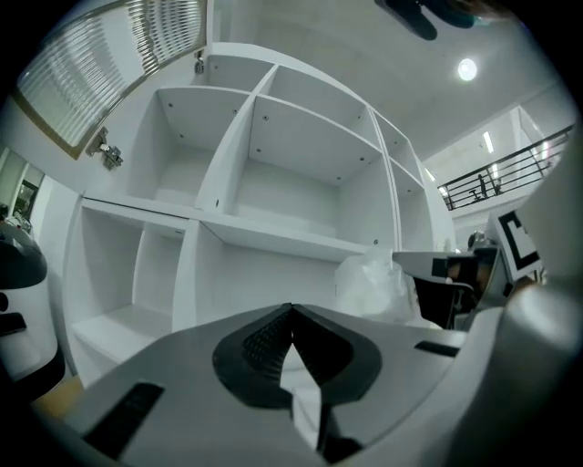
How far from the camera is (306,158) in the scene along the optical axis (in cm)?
43.6

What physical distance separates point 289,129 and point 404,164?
1.962 feet

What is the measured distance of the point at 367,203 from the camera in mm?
392

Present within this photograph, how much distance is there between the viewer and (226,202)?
29.2 centimetres

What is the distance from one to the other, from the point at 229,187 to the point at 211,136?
25.9 centimetres

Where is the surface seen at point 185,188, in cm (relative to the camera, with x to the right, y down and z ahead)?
(-34.4, -15.0, 37.3)

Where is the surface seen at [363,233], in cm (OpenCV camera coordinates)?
(22.1, -0.4, 39.4)

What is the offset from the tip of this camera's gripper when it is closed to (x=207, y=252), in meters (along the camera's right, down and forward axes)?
(-0.159, -0.021, 0.115)

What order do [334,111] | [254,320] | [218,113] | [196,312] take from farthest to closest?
1. [334,111]
2. [218,113]
3. [196,312]
4. [254,320]

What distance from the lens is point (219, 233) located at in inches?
9.17

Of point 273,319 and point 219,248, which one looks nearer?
point 273,319

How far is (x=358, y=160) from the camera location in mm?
398

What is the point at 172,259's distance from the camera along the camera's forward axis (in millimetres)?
322

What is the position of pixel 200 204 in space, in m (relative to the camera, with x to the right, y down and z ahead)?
(-0.124, -0.041, 0.168)

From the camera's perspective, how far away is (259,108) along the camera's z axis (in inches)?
10.72

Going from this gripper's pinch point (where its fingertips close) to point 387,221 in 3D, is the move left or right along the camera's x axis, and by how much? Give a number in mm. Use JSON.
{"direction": "right", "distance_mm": 243}

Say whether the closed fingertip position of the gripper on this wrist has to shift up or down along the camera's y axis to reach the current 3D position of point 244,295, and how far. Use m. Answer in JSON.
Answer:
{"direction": "down", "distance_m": 0.133}

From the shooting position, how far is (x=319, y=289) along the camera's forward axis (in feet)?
1.527

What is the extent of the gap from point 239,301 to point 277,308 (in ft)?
1.137

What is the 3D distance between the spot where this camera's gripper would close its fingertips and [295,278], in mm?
348

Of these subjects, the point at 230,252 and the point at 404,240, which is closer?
the point at 230,252

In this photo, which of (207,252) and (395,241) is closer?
(207,252)

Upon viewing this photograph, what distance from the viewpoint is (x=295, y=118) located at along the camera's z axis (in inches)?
11.54

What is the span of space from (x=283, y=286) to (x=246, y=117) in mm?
471

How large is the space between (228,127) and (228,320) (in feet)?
1.562

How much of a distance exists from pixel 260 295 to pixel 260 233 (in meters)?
0.285

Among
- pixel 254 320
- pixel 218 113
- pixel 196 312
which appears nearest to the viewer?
pixel 254 320
